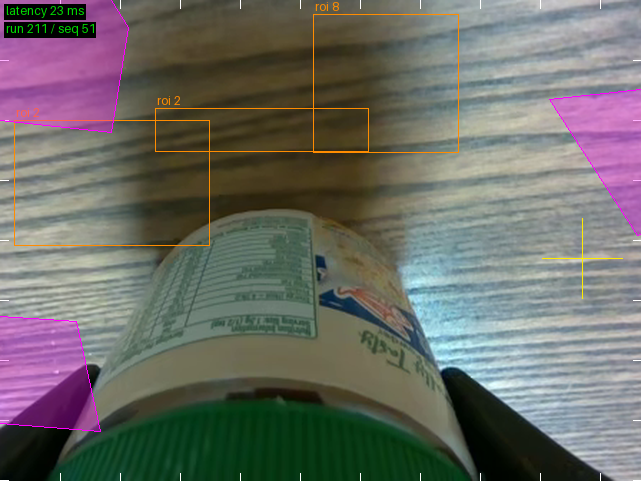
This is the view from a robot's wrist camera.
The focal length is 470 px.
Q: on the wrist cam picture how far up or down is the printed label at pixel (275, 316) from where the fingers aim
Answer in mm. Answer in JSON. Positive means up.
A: {"up_mm": 27}
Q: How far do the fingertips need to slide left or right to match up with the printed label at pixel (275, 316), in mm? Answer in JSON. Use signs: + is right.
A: {"right_mm": -1}
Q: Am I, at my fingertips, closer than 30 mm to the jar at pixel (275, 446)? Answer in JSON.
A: {"result": false}
